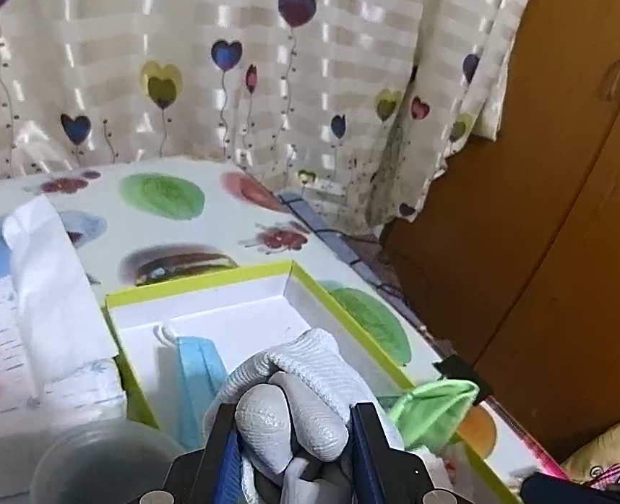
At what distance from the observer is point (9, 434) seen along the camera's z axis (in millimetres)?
139

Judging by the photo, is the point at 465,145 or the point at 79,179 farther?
the point at 465,145

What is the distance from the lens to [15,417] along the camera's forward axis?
14.2 centimetres

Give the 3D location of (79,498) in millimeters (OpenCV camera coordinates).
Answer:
(-85, 89, 129)

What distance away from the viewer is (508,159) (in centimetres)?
90.0

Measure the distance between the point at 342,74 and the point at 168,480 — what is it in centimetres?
78.3

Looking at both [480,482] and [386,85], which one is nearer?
[480,482]

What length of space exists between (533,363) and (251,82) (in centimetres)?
83.4

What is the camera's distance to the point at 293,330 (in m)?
0.328

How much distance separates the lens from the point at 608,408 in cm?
77.3

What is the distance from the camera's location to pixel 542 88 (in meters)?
0.808

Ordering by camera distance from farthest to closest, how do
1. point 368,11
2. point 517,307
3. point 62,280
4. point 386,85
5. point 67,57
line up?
point 517,307, point 386,85, point 368,11, point 67,57, point 62,280

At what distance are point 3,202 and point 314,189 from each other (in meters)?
0.619

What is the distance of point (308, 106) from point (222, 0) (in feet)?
0.926

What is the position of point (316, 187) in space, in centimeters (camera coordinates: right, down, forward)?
(1.4, -13.0, 89.5)

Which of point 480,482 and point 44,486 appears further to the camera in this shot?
point 480,482

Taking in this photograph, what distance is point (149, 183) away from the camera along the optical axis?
45.8cm

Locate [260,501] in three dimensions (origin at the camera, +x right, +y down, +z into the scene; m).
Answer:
(-0.013, 0.065, 0.104)

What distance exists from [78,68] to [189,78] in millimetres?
164

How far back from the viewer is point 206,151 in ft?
2.178

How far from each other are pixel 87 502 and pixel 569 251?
3.085ft

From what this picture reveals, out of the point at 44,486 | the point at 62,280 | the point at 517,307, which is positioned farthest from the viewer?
the point at 517,307

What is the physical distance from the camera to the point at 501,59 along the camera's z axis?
0.830 m
